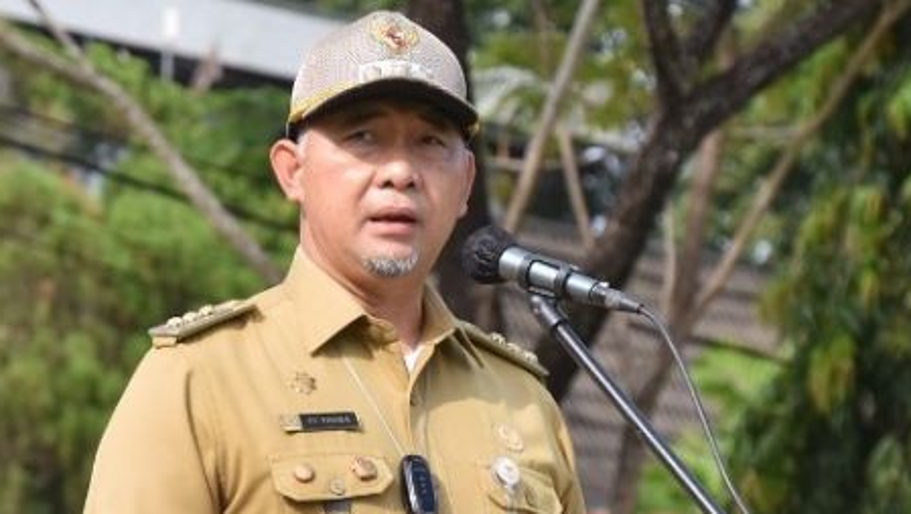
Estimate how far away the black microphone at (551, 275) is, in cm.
460.2
